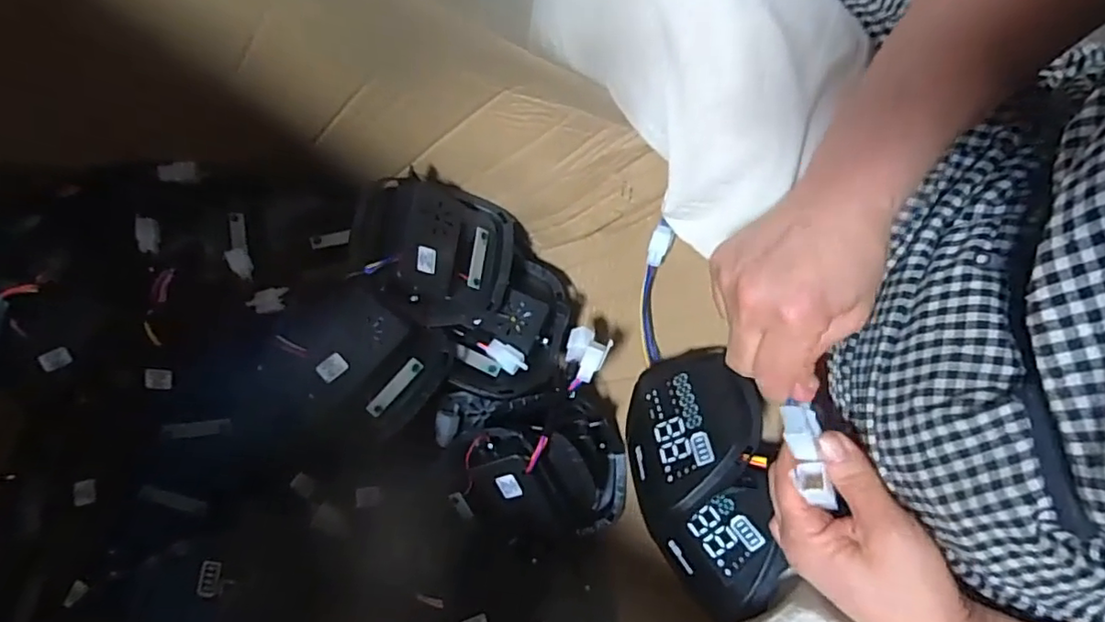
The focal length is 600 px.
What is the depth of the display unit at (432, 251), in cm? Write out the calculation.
Opposite edges: (349, 251), (514, 252)
Actual size ≈ 14.1 cm
Size in pixels = √((514 - 349)² + (252 - 251)²) = 165 px
Distance from the camera = focal length · actual size / size in pixels = 600 · 14.1 / 165 = 51.3 cm
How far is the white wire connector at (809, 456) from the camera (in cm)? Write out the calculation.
Opposite edges: (794, 400), (819, 507)
Actual size ≈ 6.1 cm
Size in pixels = √((819 - 794)² + (507 - 400)²) = 110 px
Distance from the camera = focal length · actual size / size in pixels = 600 · 6.1 / 110 = 33.3 cm
